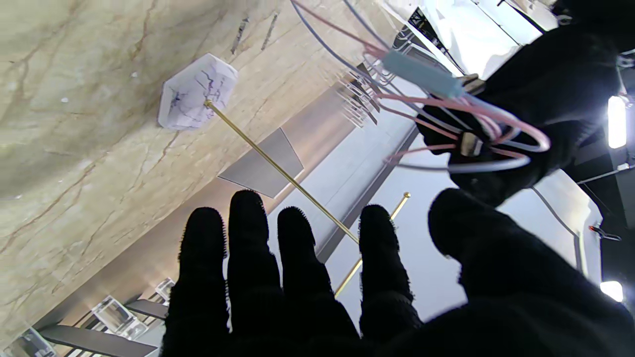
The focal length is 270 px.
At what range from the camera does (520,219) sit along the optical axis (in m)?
1.013

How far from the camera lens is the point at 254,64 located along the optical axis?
0.348m

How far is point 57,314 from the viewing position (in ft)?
1.363

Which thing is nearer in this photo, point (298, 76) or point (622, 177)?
point (298, 76)

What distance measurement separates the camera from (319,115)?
80.6cm

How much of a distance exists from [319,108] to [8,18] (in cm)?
72.1

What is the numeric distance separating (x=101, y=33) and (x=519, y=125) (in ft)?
0.825

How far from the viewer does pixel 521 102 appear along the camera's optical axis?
0.146m

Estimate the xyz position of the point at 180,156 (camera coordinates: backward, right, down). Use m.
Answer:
(-0.375, -0.189, -0.030)

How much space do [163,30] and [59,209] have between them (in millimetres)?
201

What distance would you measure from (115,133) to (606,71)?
1.184ft

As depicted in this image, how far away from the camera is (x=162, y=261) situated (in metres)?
0.502

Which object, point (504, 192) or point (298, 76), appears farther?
point (298, 76)

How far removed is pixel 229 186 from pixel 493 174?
0.534m

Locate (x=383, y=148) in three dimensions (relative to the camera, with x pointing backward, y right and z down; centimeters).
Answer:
(-88.1, 21.6, -9.9)

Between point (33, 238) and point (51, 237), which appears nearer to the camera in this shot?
point (33, 238)

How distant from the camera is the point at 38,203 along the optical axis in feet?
0.754

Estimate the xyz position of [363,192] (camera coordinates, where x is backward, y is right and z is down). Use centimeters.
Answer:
(-77.1, 13.1, 4.0)

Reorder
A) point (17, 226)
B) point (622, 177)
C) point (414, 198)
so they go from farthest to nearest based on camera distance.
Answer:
point (622, 177), point (414, 198), point (17, 226)

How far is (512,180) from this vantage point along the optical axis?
0.557ft

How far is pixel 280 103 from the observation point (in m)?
0.538

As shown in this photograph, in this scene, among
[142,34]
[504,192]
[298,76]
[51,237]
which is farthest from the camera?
[298,76]

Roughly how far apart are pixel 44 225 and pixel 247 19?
281 millimetres
